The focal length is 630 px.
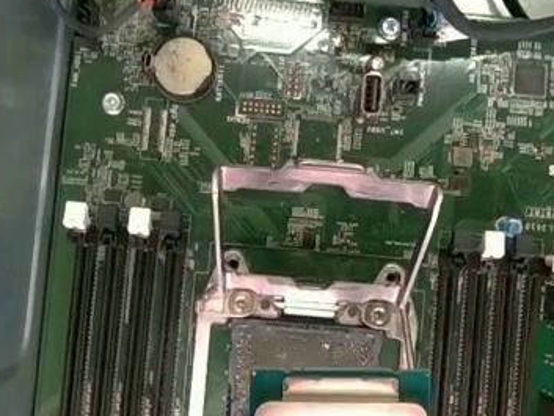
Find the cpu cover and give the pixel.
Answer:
(330, 179)

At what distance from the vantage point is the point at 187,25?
0.723 feet

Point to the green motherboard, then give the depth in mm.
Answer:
(495, 126), 217 mm

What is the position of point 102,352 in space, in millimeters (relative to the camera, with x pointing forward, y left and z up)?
(213, 59, -49)

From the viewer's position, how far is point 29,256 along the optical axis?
207 millimetres

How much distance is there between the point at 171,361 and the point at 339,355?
0.057m

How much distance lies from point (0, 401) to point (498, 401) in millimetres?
161

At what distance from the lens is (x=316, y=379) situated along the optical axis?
15.5 cm

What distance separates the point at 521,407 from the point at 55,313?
16.1 cm

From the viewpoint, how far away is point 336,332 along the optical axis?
8.29 inches

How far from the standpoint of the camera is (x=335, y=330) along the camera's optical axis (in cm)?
21.1

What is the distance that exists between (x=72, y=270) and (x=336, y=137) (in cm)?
10.2

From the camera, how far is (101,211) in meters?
0.201

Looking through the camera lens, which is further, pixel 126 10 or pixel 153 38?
pixel 153 38

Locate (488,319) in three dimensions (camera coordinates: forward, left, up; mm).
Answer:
(210, -72, -38)

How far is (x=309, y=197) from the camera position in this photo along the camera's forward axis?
217mm

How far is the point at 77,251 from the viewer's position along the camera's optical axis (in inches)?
8.37
